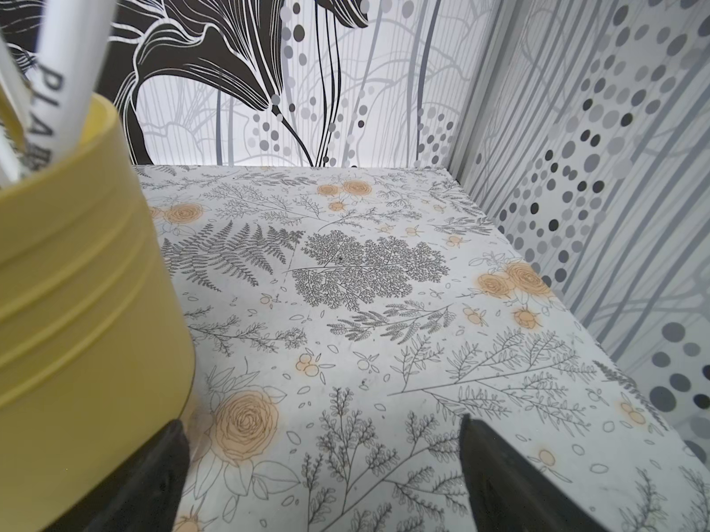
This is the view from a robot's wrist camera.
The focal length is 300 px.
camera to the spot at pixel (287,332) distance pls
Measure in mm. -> The depth is 223 millimeters.
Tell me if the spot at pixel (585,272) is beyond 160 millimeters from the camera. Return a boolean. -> true
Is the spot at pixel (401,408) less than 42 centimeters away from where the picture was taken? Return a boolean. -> true
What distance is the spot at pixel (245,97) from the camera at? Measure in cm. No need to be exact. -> It's roughly 40 centimeters from the lens.
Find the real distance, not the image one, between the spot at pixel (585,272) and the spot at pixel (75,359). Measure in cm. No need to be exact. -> Looks like 40 centimeters.
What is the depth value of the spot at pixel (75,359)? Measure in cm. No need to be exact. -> About 7 centimeters.
